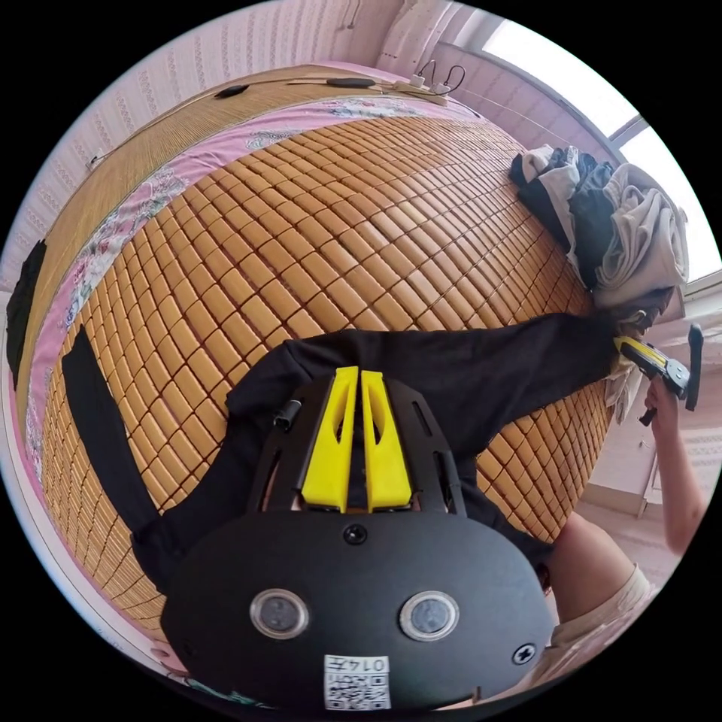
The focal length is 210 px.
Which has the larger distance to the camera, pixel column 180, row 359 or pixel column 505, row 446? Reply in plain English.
The farther one is pixel column 505, row 446.
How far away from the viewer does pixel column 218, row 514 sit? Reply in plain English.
175 millimeters from the camera.
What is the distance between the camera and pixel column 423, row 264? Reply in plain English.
Around 258 millimeters.
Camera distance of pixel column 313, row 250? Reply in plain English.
The camera is 232 millimeters from pixel column 313, row 250.
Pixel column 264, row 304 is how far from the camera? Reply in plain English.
That's 215 millimeters.
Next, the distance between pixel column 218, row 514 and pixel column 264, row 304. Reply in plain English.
Somewhere around 251 millimeters.
